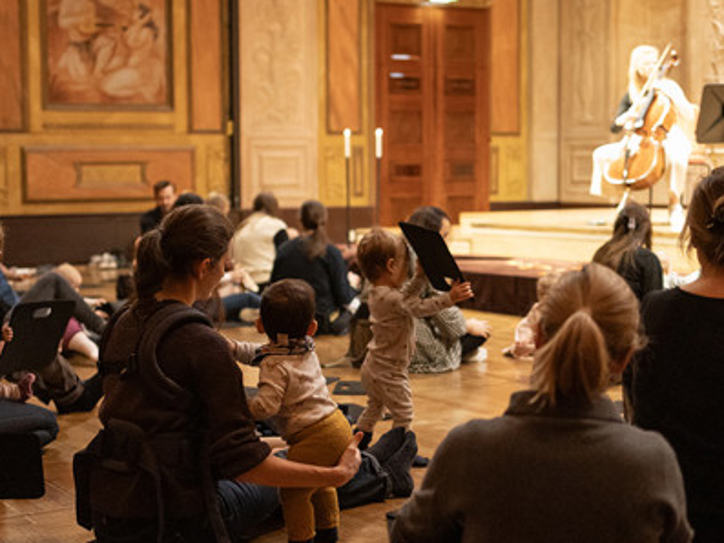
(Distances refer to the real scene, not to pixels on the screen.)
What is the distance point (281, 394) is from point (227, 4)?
9.59 metres

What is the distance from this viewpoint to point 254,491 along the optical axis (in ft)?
12.0

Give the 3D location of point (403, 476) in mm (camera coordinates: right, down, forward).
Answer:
(140, 690, 4329)

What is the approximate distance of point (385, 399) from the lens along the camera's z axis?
15.2ft

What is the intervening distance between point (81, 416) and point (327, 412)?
241 cm

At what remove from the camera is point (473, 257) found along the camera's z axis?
11.5 meters

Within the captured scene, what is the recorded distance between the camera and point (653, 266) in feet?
18.6

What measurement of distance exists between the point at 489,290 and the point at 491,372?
9.75ft

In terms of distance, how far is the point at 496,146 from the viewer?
14.5 meters

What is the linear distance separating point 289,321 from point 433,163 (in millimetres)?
10546

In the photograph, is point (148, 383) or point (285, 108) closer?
point (148, 383)

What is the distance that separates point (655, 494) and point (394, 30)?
39.7 feet

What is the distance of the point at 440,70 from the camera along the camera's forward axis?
14.0 metres

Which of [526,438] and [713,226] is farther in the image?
[713,226]

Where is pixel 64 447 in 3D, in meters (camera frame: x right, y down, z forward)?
(-1.19, 0.70, 5.08)

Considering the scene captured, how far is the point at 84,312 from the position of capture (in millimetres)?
6711

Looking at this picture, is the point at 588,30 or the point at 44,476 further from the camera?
the point at 588,30

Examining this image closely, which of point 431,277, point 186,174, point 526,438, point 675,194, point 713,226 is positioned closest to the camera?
point 526,438

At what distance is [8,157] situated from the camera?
38.8ft

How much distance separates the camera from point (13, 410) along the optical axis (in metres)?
4.81

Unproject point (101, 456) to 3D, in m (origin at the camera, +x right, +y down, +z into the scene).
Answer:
(-0.70, 0.50, 3.42)

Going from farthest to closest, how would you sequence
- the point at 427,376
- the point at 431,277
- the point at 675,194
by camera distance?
1. the point at 675,194
2. the point at 427,376
3. the point at 431,277

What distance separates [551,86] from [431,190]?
6.42ft
